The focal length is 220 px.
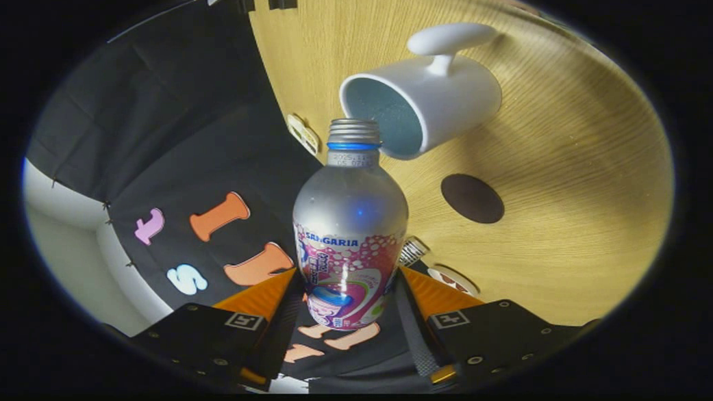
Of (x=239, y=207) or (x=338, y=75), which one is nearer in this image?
(x=338, y=75)

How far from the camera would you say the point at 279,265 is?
0.654m

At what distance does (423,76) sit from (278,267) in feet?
2.294

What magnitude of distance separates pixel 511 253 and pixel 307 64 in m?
0.402

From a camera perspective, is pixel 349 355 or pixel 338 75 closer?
pixel 338 75

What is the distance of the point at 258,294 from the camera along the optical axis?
98mm

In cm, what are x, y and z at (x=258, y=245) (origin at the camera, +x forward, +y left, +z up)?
(64.2, 30.4, -16.4)

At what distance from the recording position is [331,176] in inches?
4.03

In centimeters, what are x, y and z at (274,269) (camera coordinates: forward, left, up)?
(64.7, 25.4, -25.3)

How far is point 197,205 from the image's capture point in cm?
59.9

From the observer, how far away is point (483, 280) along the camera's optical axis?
0.338 metres

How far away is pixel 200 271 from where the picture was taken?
0.589 metres

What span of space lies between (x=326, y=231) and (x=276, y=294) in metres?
0.049

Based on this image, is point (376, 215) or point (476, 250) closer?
point (376, 215)

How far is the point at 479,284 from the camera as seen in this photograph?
1.179 feet

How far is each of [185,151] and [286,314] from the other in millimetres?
763

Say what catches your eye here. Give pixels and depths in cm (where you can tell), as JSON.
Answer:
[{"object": "bottle", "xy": [350, 226], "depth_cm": 9.5}, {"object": "wooden counter", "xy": [568, 212]}, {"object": "white cup", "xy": [428, 102], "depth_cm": 9.1}, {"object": "dark round coaster", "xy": [472, 198], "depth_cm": 22.3}]

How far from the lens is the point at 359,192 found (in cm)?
9.7
